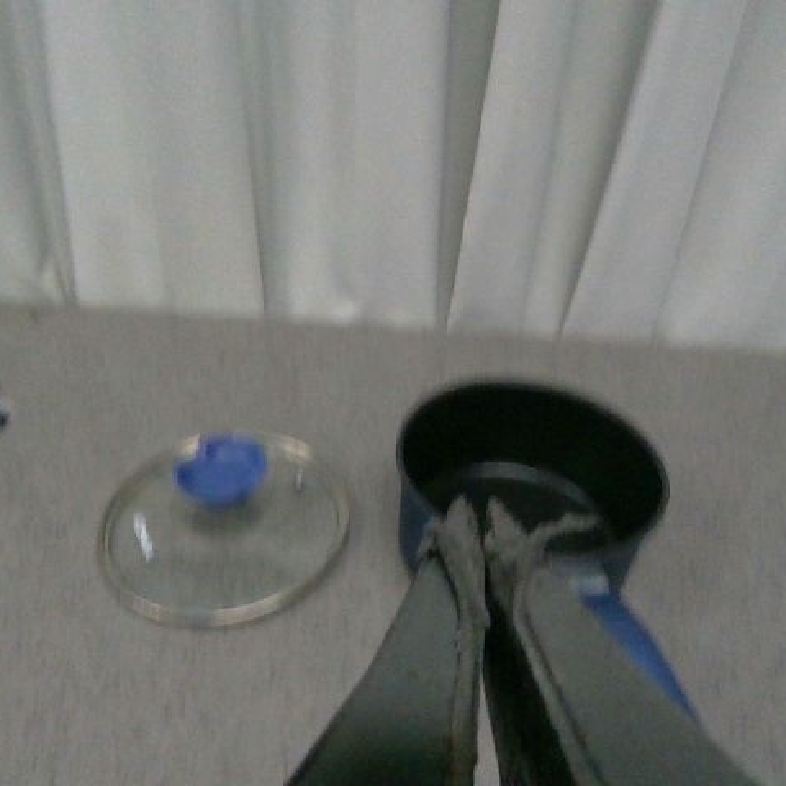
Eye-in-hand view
the lid seen at <223, 528> how wide
Answer in centimeters. Answer in a sentence.
=> The real width of the lid seen at <223, 528> is roughly 16.8cm.
how far is the lid seen at <223, 528> from the dark navy round saucepan seen at <541, 449> in real life
Answer in centimeters. Answer in a sentence.
=> Taking depth into account, the dark navy round saucepan seen at <541, 449> and the lid seen at <223, 528> are 23.9cm apart.
